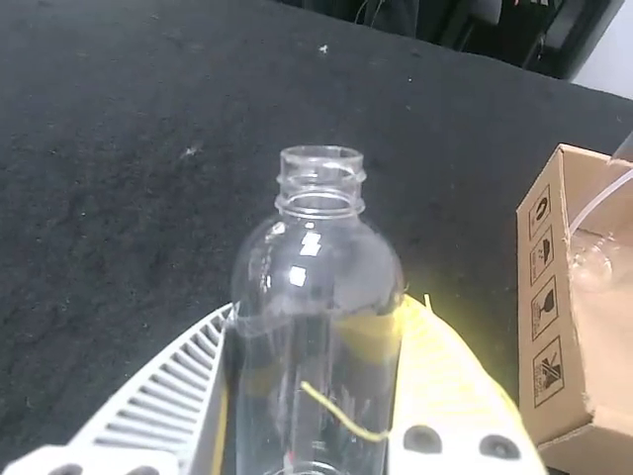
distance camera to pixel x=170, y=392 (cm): 9.1
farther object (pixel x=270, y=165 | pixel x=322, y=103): pixel x=322, y=103
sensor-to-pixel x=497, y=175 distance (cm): 30.4
